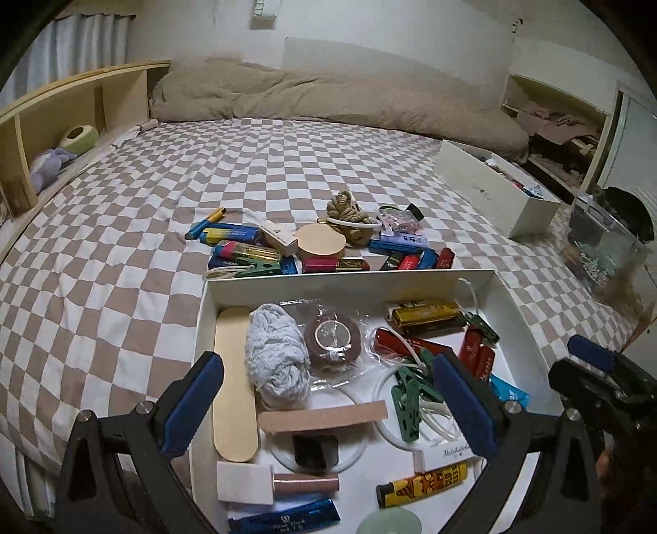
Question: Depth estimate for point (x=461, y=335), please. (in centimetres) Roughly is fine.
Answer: That's 25 cm.

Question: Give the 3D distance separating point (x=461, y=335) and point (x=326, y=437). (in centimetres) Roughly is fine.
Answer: My estimate is 18 cm.

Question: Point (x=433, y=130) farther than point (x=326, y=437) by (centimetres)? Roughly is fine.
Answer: The gap is 76 cm.

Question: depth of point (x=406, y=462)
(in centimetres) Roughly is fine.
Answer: 16 cm, roughly.

